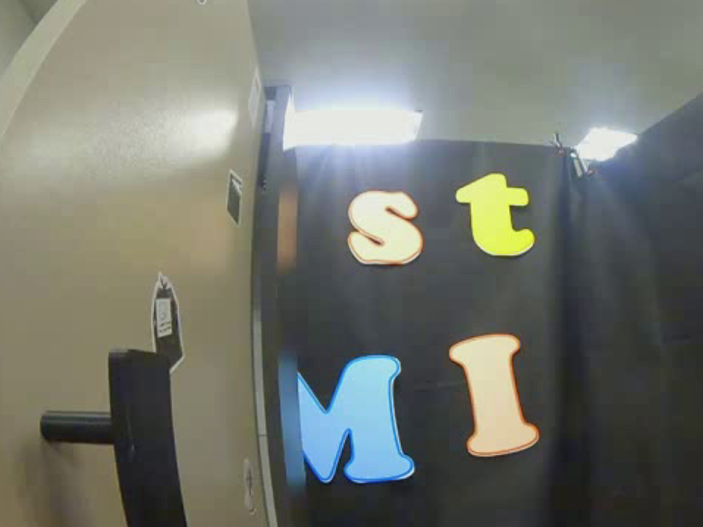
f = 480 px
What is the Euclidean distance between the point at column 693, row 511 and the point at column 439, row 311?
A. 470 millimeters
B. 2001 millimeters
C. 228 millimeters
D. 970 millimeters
C.
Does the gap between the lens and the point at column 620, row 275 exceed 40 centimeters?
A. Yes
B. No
B.
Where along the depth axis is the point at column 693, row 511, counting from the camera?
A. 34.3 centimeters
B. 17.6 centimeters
B.
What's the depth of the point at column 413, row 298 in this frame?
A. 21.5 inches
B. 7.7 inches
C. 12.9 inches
C.
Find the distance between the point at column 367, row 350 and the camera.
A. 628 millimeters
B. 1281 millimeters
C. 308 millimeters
C.
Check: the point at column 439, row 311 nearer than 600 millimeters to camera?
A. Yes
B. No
A.
